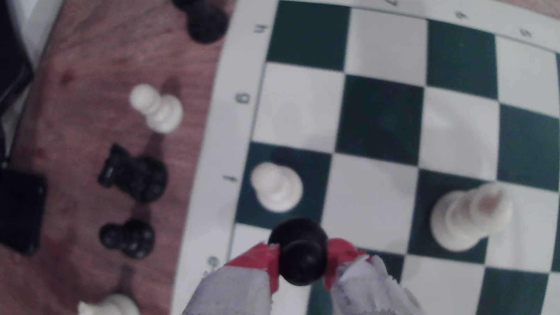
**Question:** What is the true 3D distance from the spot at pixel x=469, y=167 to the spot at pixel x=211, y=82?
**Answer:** roughly 5.0 in

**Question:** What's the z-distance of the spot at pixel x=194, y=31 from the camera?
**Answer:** Close to 7.9 in.

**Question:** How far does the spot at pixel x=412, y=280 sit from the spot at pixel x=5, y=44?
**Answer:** Roughly 11.2 in.

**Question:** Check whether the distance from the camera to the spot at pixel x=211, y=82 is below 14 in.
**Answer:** Yes.

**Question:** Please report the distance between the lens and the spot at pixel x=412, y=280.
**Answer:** Somewhere near 6.5 in.

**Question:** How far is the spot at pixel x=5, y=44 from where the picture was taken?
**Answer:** About 9.0 in from the camera.

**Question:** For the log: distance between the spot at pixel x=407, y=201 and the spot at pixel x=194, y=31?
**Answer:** Roughly 5.0 in in a straight line.

